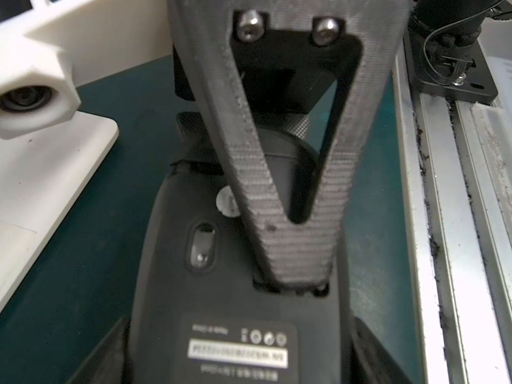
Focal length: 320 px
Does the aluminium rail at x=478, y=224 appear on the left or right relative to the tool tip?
right

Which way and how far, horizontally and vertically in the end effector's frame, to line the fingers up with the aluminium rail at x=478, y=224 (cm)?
right: 15.3 centimetres and down: 4.0 centimetres

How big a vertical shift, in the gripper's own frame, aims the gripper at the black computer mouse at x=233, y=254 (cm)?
up: 3.0 centimetres

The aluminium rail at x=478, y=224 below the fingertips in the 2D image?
no

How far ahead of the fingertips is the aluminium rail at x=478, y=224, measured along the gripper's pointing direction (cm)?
10.1 centimetres

